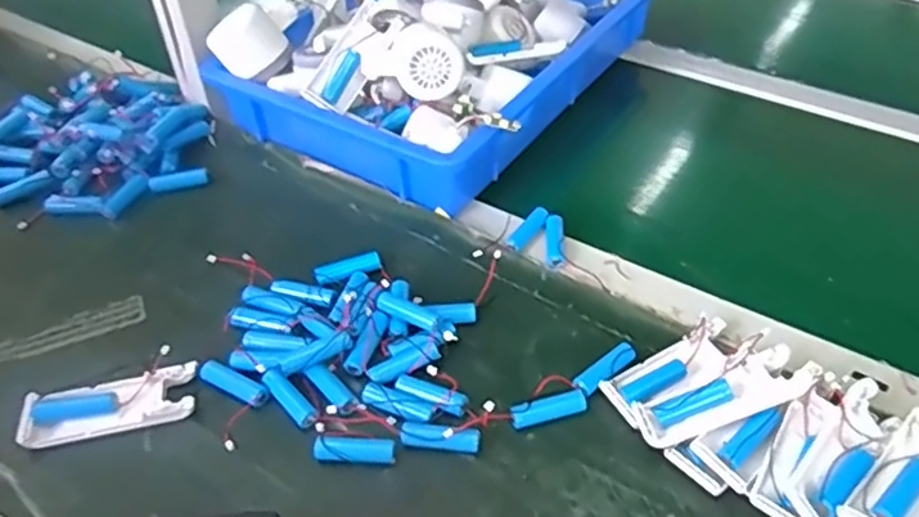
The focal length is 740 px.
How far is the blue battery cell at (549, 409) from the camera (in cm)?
49.2
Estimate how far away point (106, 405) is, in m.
0.484
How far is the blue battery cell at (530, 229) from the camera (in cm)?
61.4
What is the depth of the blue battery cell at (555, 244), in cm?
60.7
